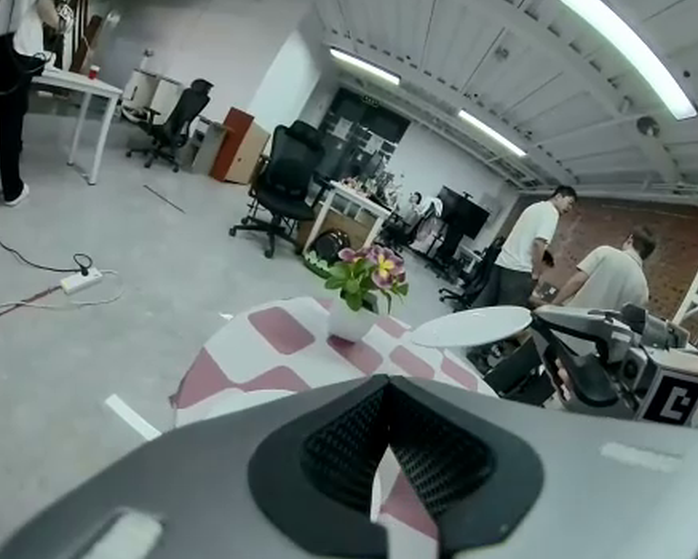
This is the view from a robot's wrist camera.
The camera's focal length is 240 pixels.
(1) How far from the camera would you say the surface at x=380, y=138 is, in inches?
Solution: 173 inches
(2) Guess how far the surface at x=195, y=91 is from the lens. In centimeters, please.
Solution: 204 centimeters
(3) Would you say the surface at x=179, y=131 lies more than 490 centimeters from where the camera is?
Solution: nope
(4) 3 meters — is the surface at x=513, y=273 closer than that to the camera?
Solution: yep
